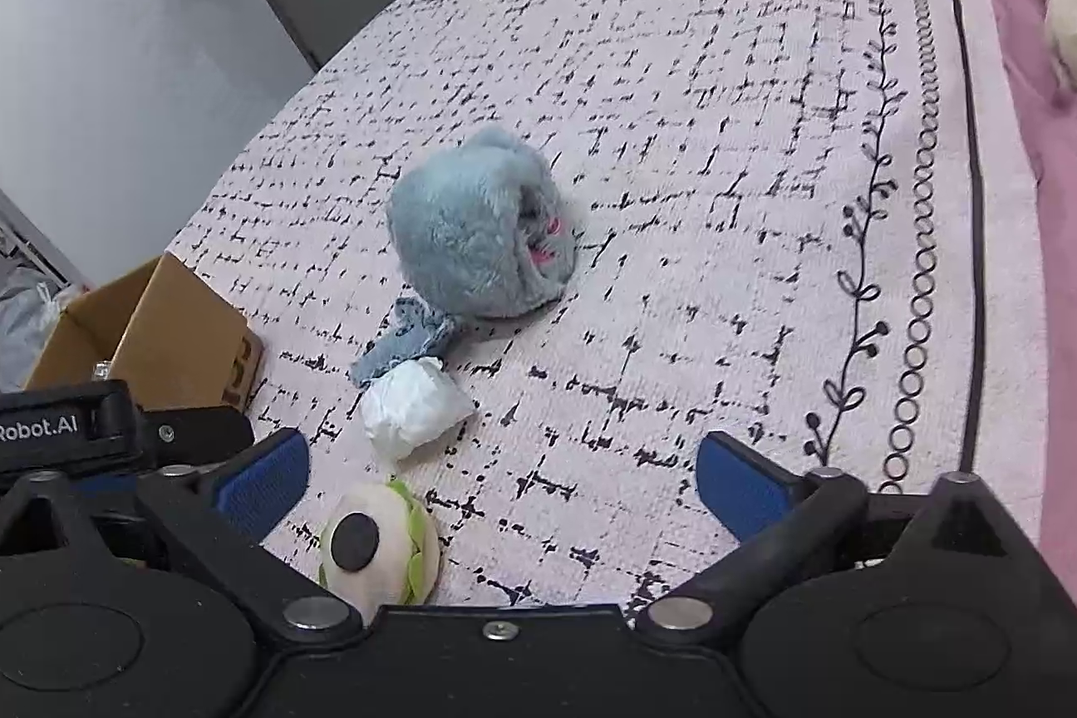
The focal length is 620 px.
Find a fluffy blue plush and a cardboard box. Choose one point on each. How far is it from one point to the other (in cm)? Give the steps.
Fluffy blue plush: pixel (479, 229), depth ≈ 25.7 cm
Cardboard box: pixel (184, 350), depth ≈ 32.7 cm
Offset across the image ≈ 18.5 cm
Depth offset = 32.7 - 25.7 = 7.0 cm
Total distance = √(offset across the image² + depth offset²) = √(18.5² + 7.0²) = 19.8 cm
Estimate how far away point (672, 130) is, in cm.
33.2
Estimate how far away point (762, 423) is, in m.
0.208
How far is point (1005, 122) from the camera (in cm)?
24.7
